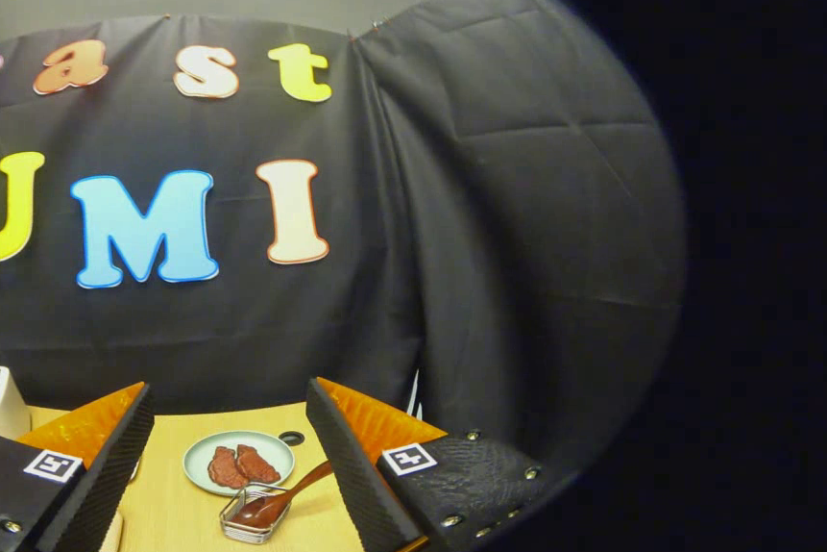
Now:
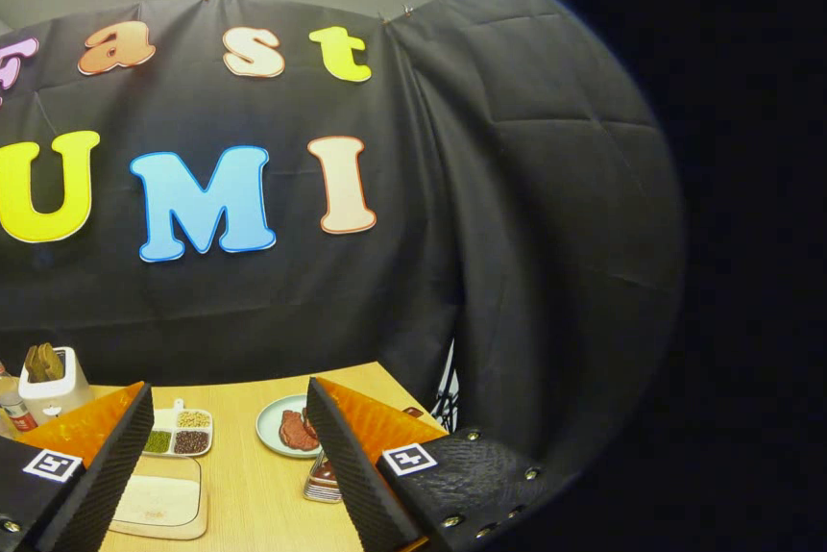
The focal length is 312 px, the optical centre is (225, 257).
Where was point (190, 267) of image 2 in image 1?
[128, 296]
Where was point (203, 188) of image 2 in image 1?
[142, 213]
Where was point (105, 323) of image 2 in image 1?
[40, 347]
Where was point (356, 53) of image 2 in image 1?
[317, 71]
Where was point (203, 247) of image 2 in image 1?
[141, 275]
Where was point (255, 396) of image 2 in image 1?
[190, 429]
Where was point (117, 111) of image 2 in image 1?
[64, 132]
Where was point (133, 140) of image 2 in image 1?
[77, 163]
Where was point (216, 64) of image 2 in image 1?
[167, 85]
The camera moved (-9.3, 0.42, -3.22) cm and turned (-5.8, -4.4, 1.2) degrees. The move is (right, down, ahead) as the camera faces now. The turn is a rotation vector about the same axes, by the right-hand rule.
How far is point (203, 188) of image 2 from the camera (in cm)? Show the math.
In image 1: (142, 213)
Lens distortion: too large to triangulate
Depth by eye ≈ 75.2 cm
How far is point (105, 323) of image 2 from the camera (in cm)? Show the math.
In image 1: (40, 347)
Lens distortion: too large to triangulate
Depth by eye ≈ 74.1 cm
